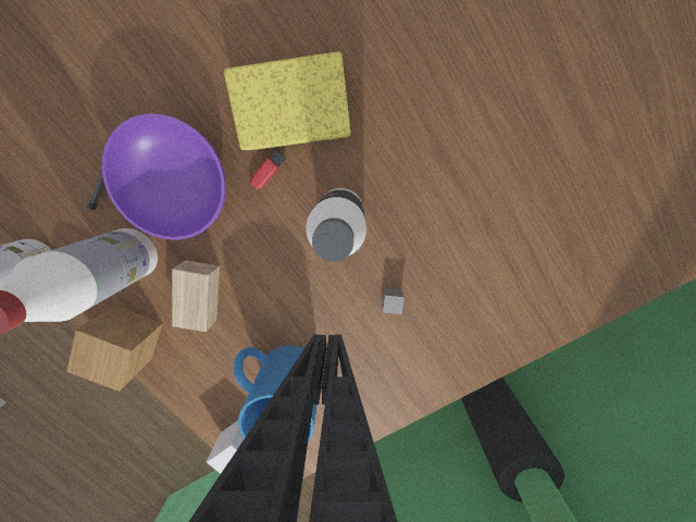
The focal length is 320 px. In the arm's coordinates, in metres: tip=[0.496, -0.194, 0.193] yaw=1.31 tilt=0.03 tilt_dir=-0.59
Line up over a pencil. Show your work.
Pencil: pixel (96, 193)
Going straight down, the gripper lands at: (340, 256)
Gap right in the image ≈ -0.268 m
Gap up in the image ≈ 0.033 m
Image right, in the arm's axes = (cos(yaw), sin(yaw)) = (cos(1.31), sin(1.31)) = (0.258, 0.966)
Image up, in the arm's axes = (-sin(yaw), cos(yaw)) = (-0.966, 0.258)
Move = gap right * image right + gap up * image up = -0.268 * (0.258, 0.966) + 0.033 * (-0.966, 0.258) = (-0.101, -0.250) m
Target = tip + move = (0.496, -0.194) + (-0.101, -0.250) = (0.395, -0.444) m
Distance to move = sqrt((-0.101)^2 + (-0.250)^2) = 0.270 m
Lined up before the move (within 0.02 m)? 0.270 >= 0.02, so no
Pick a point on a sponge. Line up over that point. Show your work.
Sponge: pixel (289, 101)
Going straight down, the gripper lands at: (340, 256)
Gap right in the image ≈ -0.049 m
Gap up in the image ≈ 0.116 m
Image right, in the arm's axes = (cos(yaw), sin(yaw)) = (cos(1.31), sin(1.31)) = (0.258, 0.966)
Image up, in the arm's axes = (-sin(yaw), cos(yaw)) = (-0.966, 0.258)
Move = gap right * image right + gap up * image up = -0.049 * (0.258, 0.966) + 0.116 * (-0.966, 0.258) = (-0.125, -0.017) m
Target = tip + move = (0.496, -0.194) + (-0.125, -0.017) = (0.371, -0.211) m
Distance to move = sqrt((-0.125)^2 + (-0.017)^2) = 0.126 m
Lined up before the move (within 0.02 m)? 0.126 >= 0.02, so no
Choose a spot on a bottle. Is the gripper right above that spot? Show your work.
Bottle: pixel (334, 230)
Going straight down, the gripper lands at: (340, 256)
Gap right in the image ≈ -0.004 m
Gap up in the image ≈ 0.020 m
Image right, in the arm's axes = (cos(yaw), sin(yaw)) = (cos(1.31), sin(1.31)) = (0.258, 0.966)
Image up, in the arm's axes = (-sin(yaw), cos(yaw)) = (-0.966, 0.258)
Move = gap right * image right + gap up * image up = -0.004 * (0.258, 0.966) + 0.020 * (-0.966, 0.258) = (-0.020, 0.001) m
Target = tip + move = (0.496, -0.194) + (-0.020, 0.001) = (0.476, -0.193) m
Distance to move = sqrt((-0.020)^2 + 0.001^2) = 0.02002 m
Lined up (within 0.02 m)? 0.02002 >= 0.02, so no
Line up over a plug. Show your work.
Plug: pixel (266, 170)
Going straight down, the gripper lands at: (340, 256)
Gap right in the image ≈ -0.080 m
Gap up in the image ≈ 0.055 m
Image right, in the arm's axes = (cos(yaw), sin(yaw)) = (cos(1.31), sin(1.31)) = (0.258, 0.966)
Image up, in the arm's axes = (-sin(yaw), cos(yaw)) = (-0.966, 0.258)
Move = gap right * image right + gap up * image up = -0.080 * (0.258, 0.966) + 0.055 * (-0.966, 0.258) = (-0.074, -0.063) m
Target = tip + move = (0.496, -0.194) + (-0.074, -0.063) = (0.422, -0.257) m
Distance to move = sqrt((-0.074)^2 + (-0.063)^2) = 0.097 m
Lined up before the move (within 0.02 m)? 0.097 >= 0.02, so no
